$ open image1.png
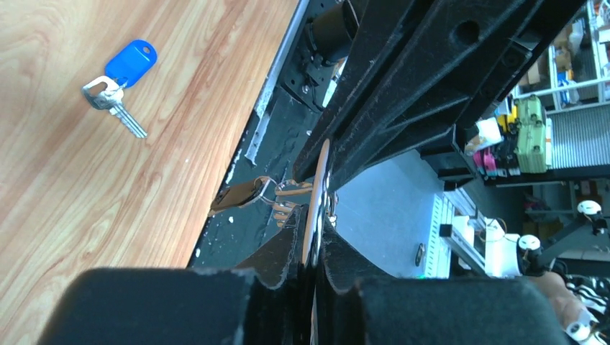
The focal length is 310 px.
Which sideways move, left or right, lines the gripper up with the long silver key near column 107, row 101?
left

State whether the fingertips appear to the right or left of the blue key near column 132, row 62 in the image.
right

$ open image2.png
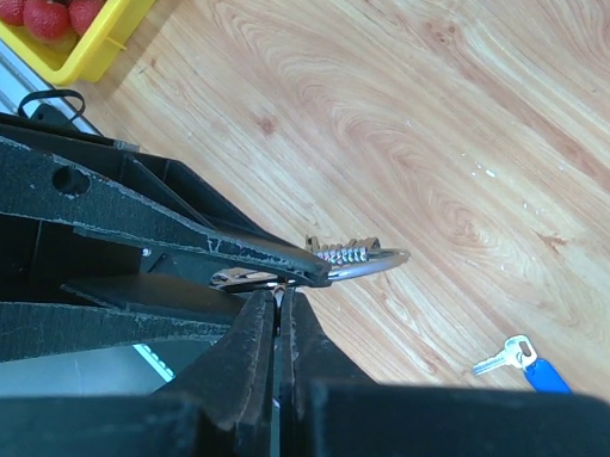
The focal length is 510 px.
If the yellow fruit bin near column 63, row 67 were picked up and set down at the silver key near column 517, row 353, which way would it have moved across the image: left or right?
right

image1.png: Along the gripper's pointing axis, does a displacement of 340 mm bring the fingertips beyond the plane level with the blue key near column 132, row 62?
yes

